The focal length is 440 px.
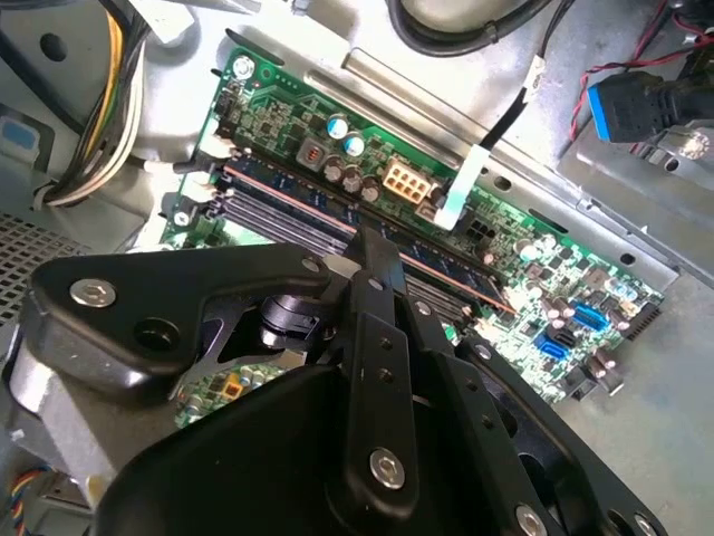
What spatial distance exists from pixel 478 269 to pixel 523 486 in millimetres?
147

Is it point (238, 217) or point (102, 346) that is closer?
point (102, 346)

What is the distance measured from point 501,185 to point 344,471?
18.0 cm

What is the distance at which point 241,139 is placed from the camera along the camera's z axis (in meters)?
0.184

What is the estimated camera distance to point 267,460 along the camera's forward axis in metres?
0.063

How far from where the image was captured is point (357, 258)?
145mm

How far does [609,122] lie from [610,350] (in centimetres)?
14.3

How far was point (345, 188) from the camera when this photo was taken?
0.188 m

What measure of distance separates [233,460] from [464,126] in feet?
0.590

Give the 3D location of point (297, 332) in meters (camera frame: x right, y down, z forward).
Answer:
(-0.015, 0.016, 0.110)

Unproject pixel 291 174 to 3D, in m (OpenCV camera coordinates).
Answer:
(-0.027, -0.039, 0.184)

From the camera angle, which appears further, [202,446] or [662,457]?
[662,457]

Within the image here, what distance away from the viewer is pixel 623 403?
23.3 cm

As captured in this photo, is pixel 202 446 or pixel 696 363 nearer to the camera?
pixel 202 446

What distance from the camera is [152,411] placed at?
2.62 inches

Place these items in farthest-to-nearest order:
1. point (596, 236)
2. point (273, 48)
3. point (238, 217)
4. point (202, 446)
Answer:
point (596, 236), point (238, 217), point (273, 48), point (202, 446)

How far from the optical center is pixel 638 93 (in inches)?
5.70

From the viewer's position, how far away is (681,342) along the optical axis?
21.9cm

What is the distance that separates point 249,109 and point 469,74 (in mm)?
96

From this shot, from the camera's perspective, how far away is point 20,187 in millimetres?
185

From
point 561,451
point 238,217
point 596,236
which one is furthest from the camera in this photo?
point 596,236

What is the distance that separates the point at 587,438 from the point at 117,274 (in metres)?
0.256

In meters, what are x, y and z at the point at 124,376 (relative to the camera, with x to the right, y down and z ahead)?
(-0.033, 0.016, 0.063)
